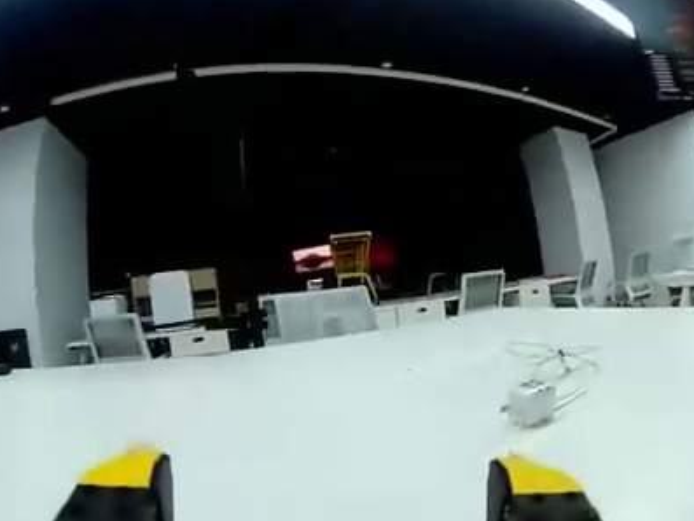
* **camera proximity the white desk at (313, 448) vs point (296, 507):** point (296, 507)
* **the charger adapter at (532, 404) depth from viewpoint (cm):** 28.8
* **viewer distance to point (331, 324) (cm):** 165.6
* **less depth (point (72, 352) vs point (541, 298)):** point (72, 352)
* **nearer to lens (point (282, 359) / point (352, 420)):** point (352, 420)
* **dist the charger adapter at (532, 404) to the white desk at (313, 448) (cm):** 20.9
